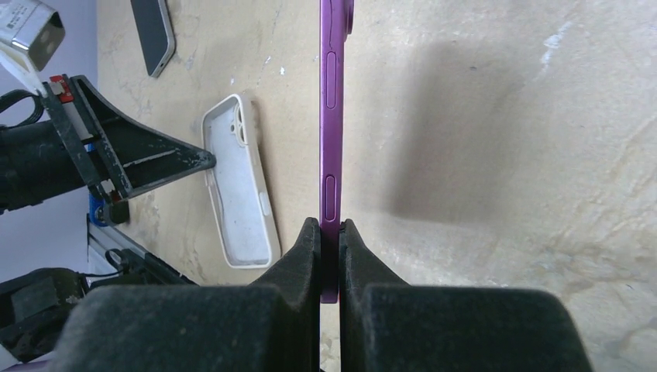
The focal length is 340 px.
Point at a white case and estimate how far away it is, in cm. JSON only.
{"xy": [235, 184], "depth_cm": 32.6}
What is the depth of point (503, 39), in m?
0.166
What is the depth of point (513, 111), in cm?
16.6
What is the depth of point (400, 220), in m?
0.210
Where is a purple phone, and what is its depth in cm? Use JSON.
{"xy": [331, 167], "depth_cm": 11.7}
